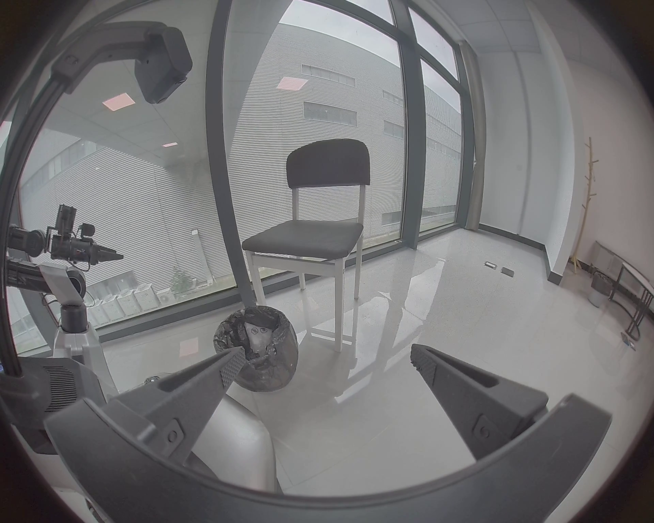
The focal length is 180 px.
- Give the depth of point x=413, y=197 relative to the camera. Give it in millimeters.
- That's 1388 millimeters.
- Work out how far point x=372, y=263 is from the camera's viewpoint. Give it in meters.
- Roughly 1.319 meters from the viewpoint.
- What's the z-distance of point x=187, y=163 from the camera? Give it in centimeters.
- Approximately 64.5 centimeters.
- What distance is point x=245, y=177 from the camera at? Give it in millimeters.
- I'd estimate 834 millimeters.
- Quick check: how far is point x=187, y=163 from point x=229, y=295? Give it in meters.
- It comes to 0.732 meters.
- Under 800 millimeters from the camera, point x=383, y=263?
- no
